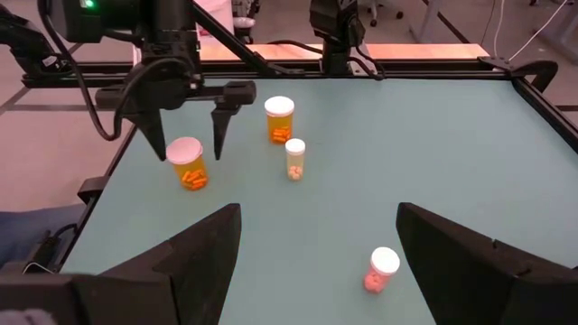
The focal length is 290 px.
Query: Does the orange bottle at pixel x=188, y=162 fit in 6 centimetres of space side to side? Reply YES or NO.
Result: YES
